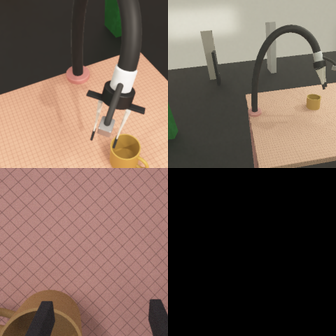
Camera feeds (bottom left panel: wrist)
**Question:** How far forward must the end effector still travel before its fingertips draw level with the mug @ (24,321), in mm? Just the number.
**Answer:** 126

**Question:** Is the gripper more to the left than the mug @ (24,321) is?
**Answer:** no

